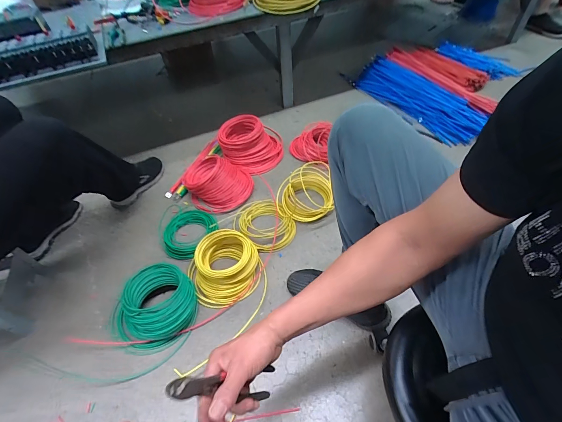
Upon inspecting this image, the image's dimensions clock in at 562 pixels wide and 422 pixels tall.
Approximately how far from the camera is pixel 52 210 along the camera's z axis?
874 mm

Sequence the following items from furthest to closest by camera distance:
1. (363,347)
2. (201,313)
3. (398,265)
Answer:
(201,313) > (363,347) > (398,265)

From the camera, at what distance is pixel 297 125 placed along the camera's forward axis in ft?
4.659

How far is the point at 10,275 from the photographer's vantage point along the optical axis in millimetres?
879

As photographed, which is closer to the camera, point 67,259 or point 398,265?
point 398,265

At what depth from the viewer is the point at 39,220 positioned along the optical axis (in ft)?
2.834

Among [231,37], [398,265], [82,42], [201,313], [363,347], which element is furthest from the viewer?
[231,37]

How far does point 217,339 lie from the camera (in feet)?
2.563

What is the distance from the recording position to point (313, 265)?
0.884m

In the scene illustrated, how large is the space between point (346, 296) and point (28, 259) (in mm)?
990

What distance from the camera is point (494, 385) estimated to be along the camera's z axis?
14.03 inches

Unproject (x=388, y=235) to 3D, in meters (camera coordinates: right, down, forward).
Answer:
(0.151, 0.034, 0.421)

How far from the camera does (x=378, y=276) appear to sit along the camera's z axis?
425 mm

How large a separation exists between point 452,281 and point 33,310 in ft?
3.469

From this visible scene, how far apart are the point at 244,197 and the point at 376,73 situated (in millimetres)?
1011

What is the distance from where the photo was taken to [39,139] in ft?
2.316

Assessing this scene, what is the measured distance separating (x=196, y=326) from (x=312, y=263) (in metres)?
0.366

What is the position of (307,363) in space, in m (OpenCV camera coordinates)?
(0.066, 0.375, 0.737)

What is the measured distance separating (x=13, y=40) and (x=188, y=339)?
1.004 meters

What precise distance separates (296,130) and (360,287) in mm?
1120

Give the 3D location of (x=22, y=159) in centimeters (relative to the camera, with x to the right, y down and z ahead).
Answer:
(-62.7, -12.4, 72.5)

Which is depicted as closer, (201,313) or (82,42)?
(201,313)

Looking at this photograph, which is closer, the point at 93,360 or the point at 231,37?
the point at 93,360
